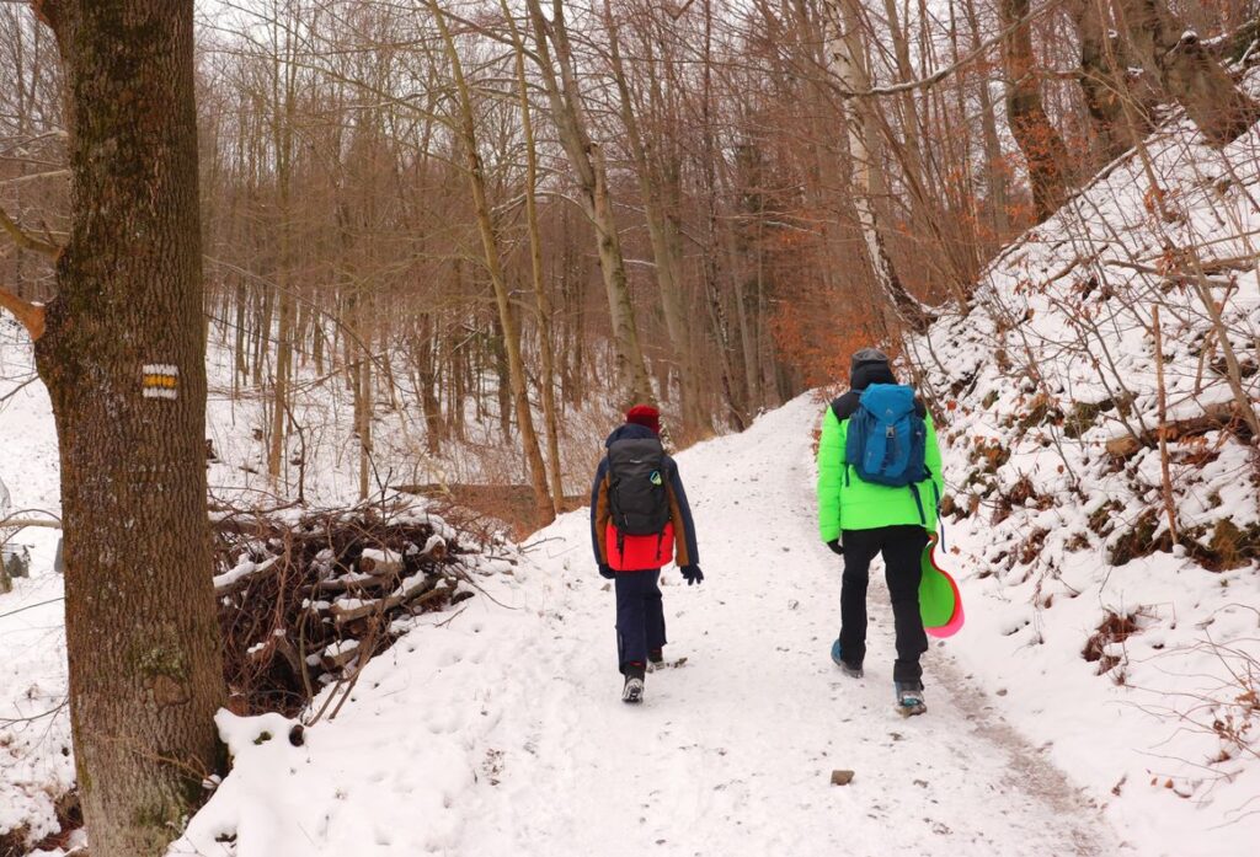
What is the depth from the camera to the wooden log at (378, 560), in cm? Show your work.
Edges: (359, 563), (402, 566)
Actual span parallel to the image plane ≈ 30.7 cm
Span in pixels = √((402 − 359)² + (566 − 563)²) = 43 px
Focal length ≈ 840 px
Depth = focal length × actual span ÷ span in pixels = 840 × 30.7 ÷ 43 = 599.7 cm
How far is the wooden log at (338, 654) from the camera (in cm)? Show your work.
Edges: (321, 659), (358, 650)
Actual span parallel to the image plane ≈ 24.9 cm
Span in pixels = √((358 − 321)² + (659 − 650)²) = 38 px
Depth = focal length × actual span ÷ span in pixels = 840 × 24.9 ÷ 38 = 550.4 cm
